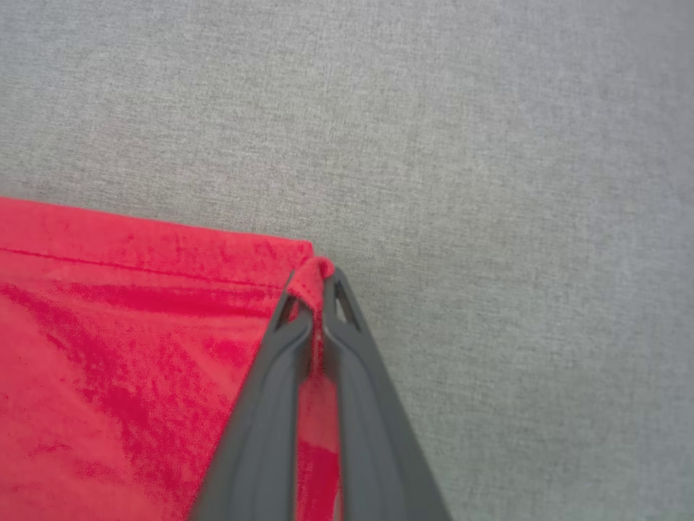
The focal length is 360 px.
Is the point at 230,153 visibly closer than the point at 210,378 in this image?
No

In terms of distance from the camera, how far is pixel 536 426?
15.7 centimetres

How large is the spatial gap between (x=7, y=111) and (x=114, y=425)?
0.561ft

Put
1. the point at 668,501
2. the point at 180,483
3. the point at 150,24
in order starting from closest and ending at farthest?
the point at 180,483, the point at 668,501, the point at 150,24

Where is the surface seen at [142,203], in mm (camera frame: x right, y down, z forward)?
(-96, -27, 158)

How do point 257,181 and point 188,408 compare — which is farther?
point 257,181

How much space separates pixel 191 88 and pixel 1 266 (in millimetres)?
127

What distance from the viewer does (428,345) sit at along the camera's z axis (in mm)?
158

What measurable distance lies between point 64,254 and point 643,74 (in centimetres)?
30.7

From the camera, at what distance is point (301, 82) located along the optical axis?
17.7cm

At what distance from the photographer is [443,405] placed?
155mm

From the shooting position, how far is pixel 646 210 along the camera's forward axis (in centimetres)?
17.8

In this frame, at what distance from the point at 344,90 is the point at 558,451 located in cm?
19.0

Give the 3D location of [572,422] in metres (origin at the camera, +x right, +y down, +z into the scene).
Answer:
(0.096, 0.069, 0.158)

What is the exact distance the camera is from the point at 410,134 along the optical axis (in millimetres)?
175

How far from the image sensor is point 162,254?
152 millimetres

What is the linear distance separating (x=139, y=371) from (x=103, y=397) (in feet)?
0.06

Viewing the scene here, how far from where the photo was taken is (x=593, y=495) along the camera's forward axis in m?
0.15

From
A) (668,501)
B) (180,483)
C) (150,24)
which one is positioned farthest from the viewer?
(150,24)

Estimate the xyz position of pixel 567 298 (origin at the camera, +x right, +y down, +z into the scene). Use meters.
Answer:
(0.097, 0.017, 0.166)

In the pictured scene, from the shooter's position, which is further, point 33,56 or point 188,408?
point 33,56

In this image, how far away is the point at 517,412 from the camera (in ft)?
0.52

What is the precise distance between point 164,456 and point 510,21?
10.75 inches
